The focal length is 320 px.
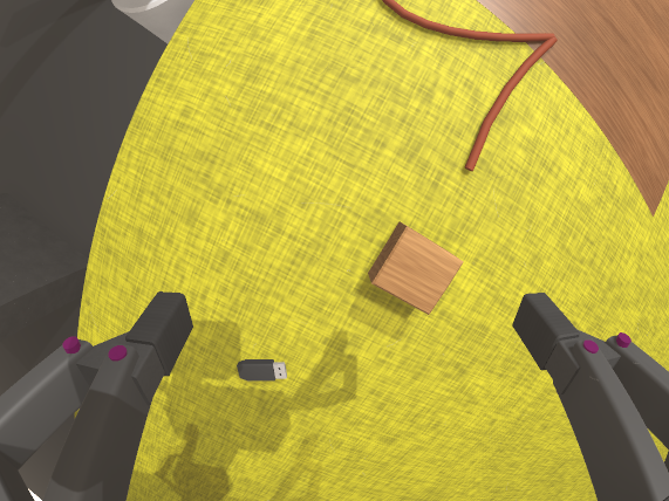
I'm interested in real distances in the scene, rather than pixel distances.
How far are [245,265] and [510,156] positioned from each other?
0.21m

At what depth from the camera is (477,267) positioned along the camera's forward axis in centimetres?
22.1

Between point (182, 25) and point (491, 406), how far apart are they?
0.42 meters

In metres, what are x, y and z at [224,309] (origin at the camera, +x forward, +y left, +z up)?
(0.230, 0.083, -0.045)

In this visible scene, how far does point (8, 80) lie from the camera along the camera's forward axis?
0.82m

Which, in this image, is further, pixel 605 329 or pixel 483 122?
pixel 605 329

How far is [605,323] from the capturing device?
0.23 meters

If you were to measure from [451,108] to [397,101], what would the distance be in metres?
0.04

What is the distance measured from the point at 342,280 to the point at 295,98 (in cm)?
12.9

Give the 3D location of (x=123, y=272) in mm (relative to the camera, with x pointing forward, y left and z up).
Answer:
(224, 174, -18)

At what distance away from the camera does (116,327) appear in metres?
0.24

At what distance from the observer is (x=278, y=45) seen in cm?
18.7

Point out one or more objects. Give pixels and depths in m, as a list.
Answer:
- plug [261,370]: 0.232 m
- block [414,268]: 0.195 m

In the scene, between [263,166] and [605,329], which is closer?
[263,166]

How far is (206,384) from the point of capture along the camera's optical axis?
0.25 metres

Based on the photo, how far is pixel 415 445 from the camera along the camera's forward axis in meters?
0.26

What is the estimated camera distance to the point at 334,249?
219 millimetres
